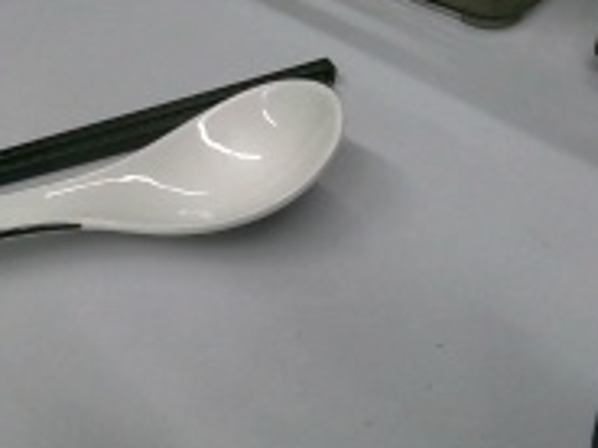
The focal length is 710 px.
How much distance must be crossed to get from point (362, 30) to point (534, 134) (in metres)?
0.065

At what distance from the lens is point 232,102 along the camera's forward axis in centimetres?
18.2

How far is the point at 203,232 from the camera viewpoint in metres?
0.165

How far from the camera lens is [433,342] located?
0.153 metres

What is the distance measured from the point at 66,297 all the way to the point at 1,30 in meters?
0.131

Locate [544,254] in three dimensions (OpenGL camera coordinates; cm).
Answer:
(5.3, -0.7, -16.7)

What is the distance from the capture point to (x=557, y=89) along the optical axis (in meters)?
0.204

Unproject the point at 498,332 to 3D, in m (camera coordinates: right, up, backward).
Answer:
(0.040, -0.023, -0.154)

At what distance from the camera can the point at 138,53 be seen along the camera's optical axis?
0.752ft

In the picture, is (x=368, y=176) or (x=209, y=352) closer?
(x=209, y=352)

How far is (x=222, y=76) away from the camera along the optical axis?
0.715 feet

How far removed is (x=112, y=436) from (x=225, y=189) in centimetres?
6.4

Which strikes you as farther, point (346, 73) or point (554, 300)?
point (346, 73)

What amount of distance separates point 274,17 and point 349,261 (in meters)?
0.105

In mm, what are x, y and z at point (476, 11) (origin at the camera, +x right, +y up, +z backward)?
(51, 63, -224)

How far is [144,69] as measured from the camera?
0.224 meters

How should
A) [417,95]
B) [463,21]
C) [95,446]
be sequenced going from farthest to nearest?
1. [463,21]
2. [417,95]
3. [95,446]

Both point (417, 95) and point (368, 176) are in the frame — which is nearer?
point (368, 176)

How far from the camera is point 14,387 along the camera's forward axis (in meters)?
0.147

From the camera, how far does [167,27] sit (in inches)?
9.40

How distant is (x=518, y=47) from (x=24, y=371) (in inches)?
6.42

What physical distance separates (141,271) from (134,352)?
0.023 meters

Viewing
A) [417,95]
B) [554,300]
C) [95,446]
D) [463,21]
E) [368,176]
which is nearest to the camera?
[95,446]
